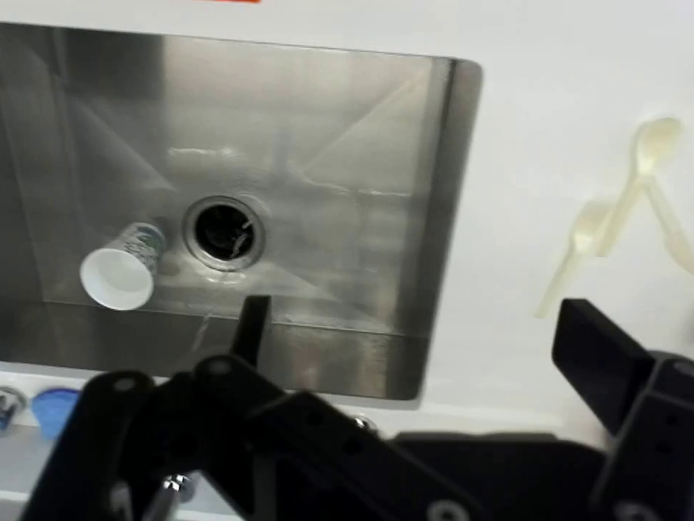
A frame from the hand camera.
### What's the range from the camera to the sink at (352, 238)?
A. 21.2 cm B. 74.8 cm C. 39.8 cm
B

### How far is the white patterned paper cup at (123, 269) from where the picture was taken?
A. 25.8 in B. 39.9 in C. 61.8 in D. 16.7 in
A

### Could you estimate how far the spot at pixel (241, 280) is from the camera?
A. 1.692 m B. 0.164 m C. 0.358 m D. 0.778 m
D

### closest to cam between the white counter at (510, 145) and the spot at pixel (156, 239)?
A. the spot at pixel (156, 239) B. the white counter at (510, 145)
B

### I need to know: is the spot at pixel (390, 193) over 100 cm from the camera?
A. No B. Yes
A

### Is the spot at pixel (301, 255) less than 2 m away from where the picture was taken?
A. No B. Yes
B

